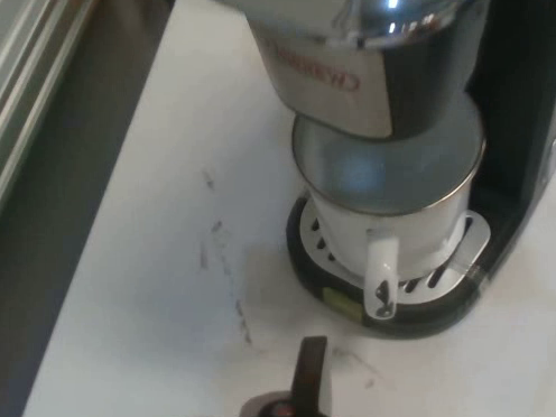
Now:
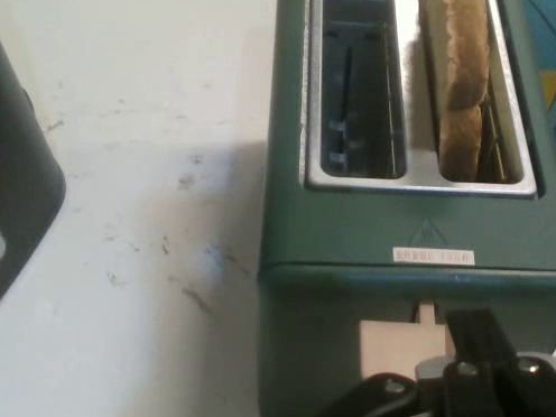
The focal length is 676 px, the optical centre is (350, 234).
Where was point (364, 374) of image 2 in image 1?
out of view
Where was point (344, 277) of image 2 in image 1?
out of view
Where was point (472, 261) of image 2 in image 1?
out of view
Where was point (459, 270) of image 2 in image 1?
out of view
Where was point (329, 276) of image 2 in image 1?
out of view
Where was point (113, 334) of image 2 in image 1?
out of view
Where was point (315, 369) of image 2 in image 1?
out of view
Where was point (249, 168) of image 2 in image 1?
out of view
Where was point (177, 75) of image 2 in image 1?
out of view
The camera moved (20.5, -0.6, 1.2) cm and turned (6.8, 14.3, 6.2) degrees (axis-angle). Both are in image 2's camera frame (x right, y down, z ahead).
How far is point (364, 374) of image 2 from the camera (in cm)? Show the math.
Same point in image 1: out of view, so can't triangulate
Depth by eye ≈ 23.5 cm
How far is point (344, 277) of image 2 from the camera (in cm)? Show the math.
Same point in image 1: out of view, so can't triangulate
Depth by eye ≈ 24.0 cm
